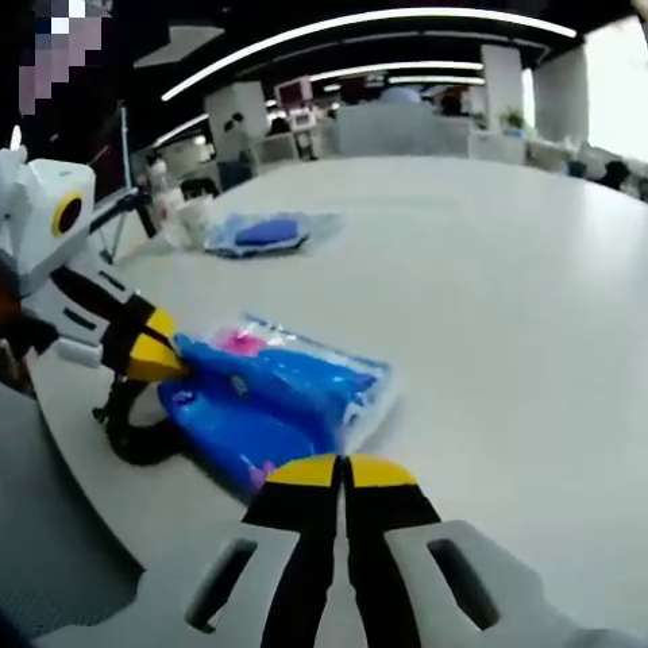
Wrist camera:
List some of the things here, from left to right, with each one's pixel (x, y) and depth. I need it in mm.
clear plastic bottle: [166, 193]; 427 mm
blue cloth: [266, 232]; 409 mm
gray chair: [282, 147]; 2457 mm
green potted plant: [513, 120]; 2103 mm

